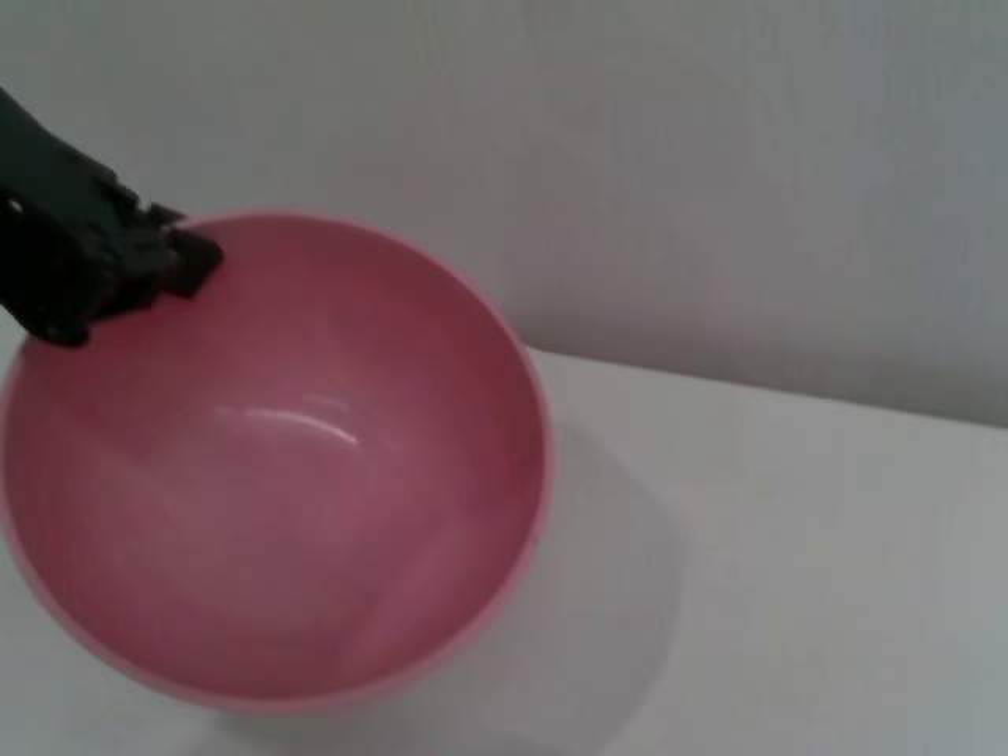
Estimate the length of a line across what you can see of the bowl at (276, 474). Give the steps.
Real size: about 16.4 cm
Edge pixels: (56, 615), (497, 319)
Size in the image = sqrt((497 - 56)^2 + (615 - 319)^2) = 531 px
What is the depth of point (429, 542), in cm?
34.4
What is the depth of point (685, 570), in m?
0.396
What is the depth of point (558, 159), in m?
0.440
